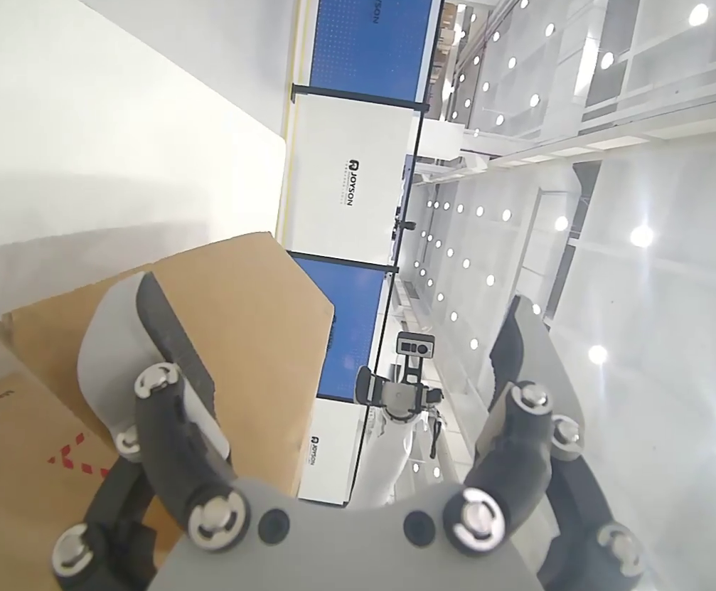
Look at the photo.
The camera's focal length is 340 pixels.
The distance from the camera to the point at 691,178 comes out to 3.8 m.
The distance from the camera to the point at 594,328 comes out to 4.8 m.
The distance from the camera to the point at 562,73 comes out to 5.1 m.
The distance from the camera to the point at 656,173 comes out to 4.2 m.
